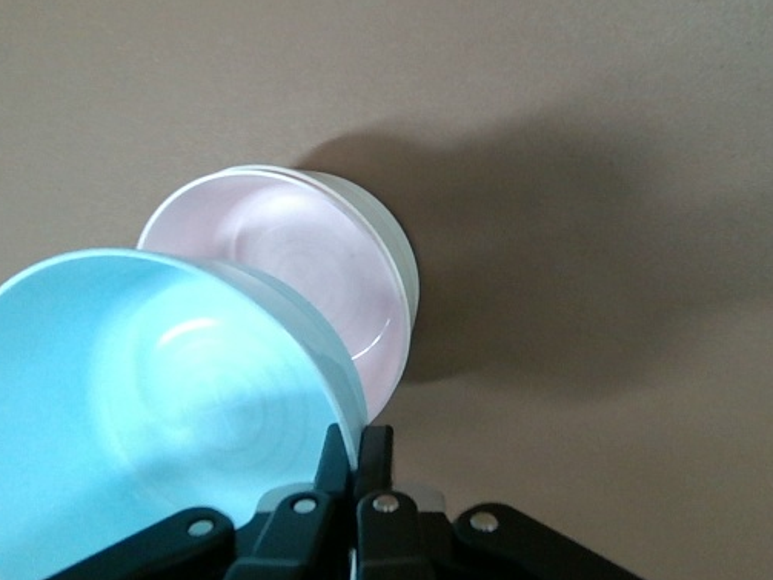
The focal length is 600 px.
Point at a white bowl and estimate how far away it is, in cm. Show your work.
Location: (389, 257)
Opposite edges: (199, 180), (410, 335)
Apparent size = √((410 − 199)² + (335 − 180)²) = 262 px
True size ≈ 10.3 cm
Distance = focal length × true size ÷ apparent size = 600 × 10.3 ÷ 262 = 23.6 cm
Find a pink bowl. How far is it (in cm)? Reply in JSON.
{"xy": [291, 263], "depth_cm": 25.6}
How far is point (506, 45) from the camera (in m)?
0.227
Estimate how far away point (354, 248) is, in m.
0.245
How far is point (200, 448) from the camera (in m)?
0.190
